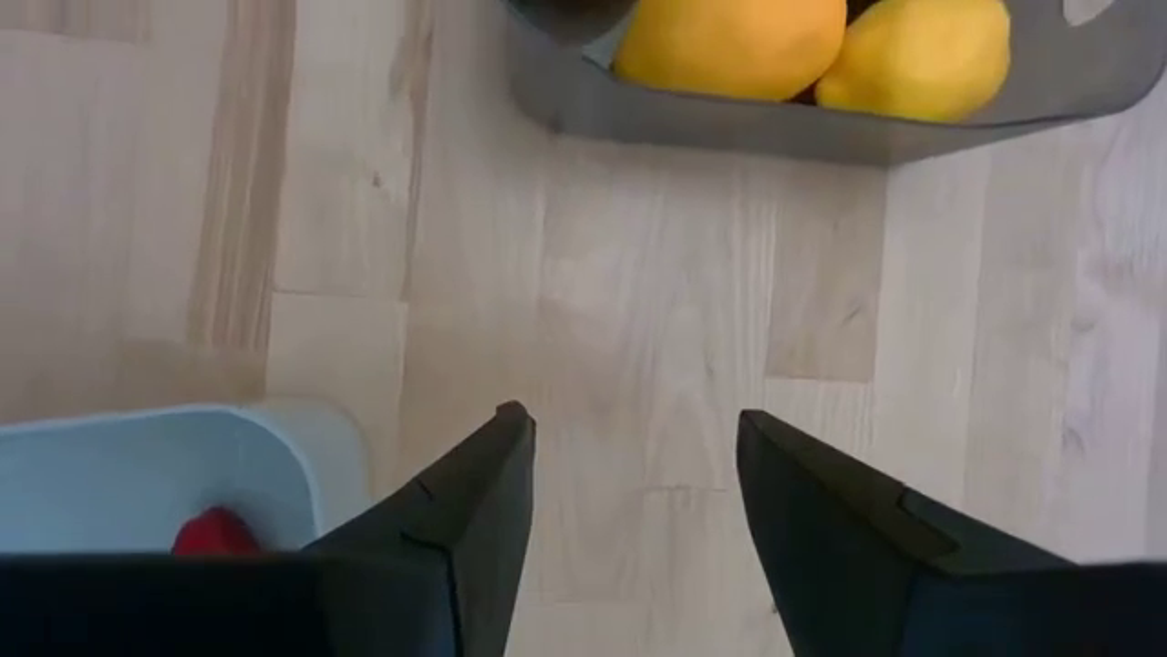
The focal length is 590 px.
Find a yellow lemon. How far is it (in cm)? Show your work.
Location: (921, 64)
Edges: (836, 61), (1009, 61)
Span in pixels = 1009 - 836 = 173 px
Actual span ≈ 5.7 cm
Depth = focal length × actual span / span in pixels = 590 × 5.7 / 173 = 19.4 cm
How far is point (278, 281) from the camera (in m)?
0.21
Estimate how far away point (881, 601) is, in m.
0.06
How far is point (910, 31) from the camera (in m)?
0.19
